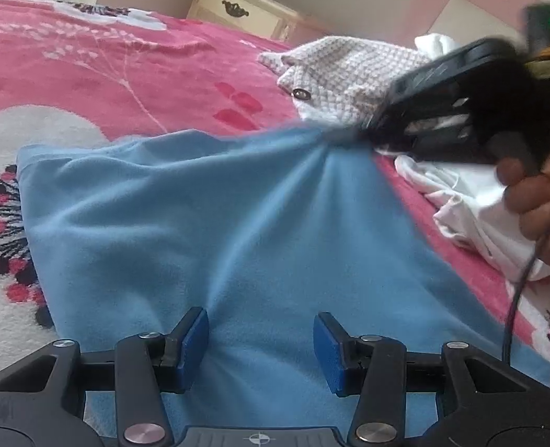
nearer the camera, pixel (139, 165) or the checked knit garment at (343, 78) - Pixel (139, 165)
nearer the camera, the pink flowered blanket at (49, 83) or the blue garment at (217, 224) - The blue garment
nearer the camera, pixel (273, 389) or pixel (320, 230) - Pixel (273, 389)
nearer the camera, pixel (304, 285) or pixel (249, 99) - Pixel (304, 285)
